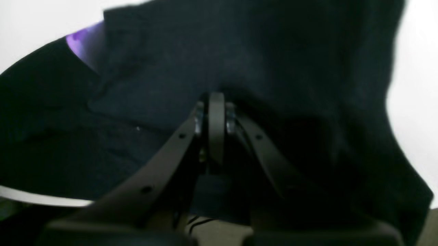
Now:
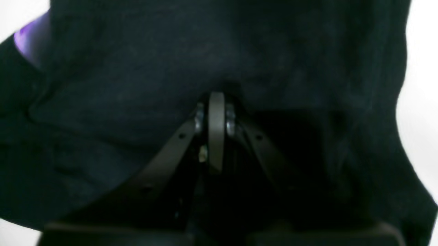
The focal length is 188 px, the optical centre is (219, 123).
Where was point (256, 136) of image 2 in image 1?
on the gripper
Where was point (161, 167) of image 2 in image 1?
on the gripper
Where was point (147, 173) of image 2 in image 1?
on the gripper
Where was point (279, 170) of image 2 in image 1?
on the gripper
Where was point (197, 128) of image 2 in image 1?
on the gripper
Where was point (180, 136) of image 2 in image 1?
on the gripper
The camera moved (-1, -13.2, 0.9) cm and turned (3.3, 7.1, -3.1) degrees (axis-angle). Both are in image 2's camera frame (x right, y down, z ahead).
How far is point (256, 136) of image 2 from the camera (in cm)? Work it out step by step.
Match in image 1: it moves with the camera, so can't triangulate
Estimated depth ≈ 8.3 cm
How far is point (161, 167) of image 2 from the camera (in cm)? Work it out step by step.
Match in image 1: it moves with the camera, so can't triangulate
Estimated depth ≈ 6.7 cm
